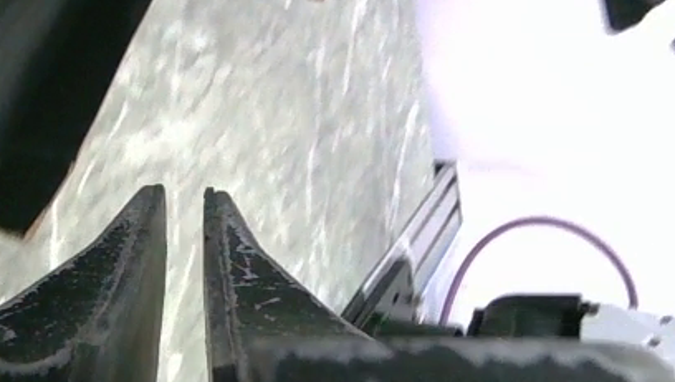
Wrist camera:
Prompt: quick check: the spot at pixel (325,35) or the spot at pixel (244,186) closer to cam?
(A) the spot at pixel (244,186)
(B) the spot at pixel (325,35)
Response: A

Prompt: What is the direct line distance between the spot at pixel (485,219) and the spot at pixel (485,331)?
(A) 127 cm
(B) 31 cm
(C) 63 cm
Response: B

Prompt: Estimate the distance from the camera to the spot at pixel (485,219).
(A) 230 cm
(B) 78 cm
(C) 161 cm
(D) 112 cm
Response: B

